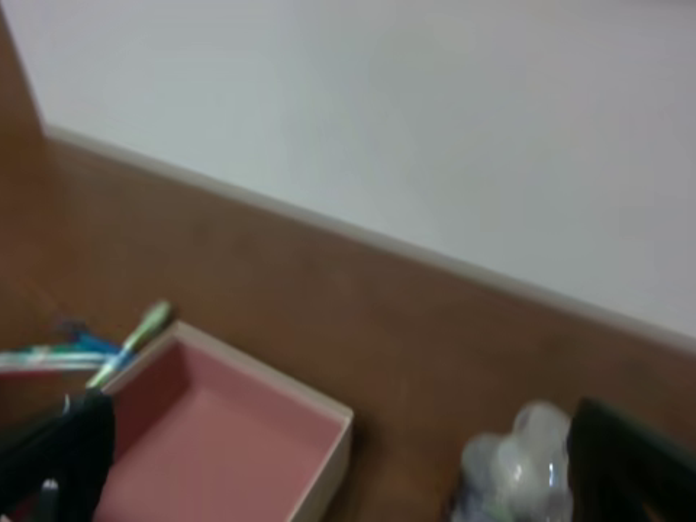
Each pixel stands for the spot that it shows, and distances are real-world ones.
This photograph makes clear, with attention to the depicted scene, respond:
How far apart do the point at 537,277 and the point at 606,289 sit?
0.269 ft

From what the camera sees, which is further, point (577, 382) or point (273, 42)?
point (273, 42)

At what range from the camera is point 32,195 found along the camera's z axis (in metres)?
0.78

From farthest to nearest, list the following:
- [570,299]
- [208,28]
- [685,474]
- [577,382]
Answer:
[208,28]
[570,299]
[577,382]
[685,474]

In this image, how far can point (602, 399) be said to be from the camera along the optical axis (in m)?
0.51

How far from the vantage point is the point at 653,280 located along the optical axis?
0.56 metres

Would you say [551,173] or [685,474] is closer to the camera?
[685,474]

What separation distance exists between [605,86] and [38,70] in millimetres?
997

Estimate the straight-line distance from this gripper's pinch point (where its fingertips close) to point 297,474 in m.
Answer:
0.37

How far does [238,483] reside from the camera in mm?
415

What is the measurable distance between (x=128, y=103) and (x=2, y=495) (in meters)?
0.90

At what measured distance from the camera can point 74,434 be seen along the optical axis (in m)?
0.08

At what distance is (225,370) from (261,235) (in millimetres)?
314

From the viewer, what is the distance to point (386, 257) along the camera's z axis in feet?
2.26

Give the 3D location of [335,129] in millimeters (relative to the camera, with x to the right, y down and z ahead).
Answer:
(-18, -182, 653)

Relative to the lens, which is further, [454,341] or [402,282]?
[402,282]

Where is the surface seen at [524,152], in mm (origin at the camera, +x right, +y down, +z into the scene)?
(203, -125, 548)

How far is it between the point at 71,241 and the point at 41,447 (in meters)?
0.71

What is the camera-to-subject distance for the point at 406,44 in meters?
0.55

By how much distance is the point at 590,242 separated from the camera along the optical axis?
0.57 m

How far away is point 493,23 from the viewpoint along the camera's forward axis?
49.2 cm

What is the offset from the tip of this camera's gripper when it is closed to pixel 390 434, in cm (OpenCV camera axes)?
(4.4, 13.6, 36.9)

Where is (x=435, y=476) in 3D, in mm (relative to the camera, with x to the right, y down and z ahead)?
(80, 198, 433)

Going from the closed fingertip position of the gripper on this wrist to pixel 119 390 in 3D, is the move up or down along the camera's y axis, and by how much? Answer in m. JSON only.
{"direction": "down", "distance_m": 0.077}

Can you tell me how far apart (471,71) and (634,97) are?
0.539 ft

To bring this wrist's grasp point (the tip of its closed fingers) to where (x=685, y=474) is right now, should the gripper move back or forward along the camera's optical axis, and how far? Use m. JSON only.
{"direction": "back", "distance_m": 0.031}

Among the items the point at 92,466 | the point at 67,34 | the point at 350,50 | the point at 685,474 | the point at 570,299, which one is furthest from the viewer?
the point at 67,34
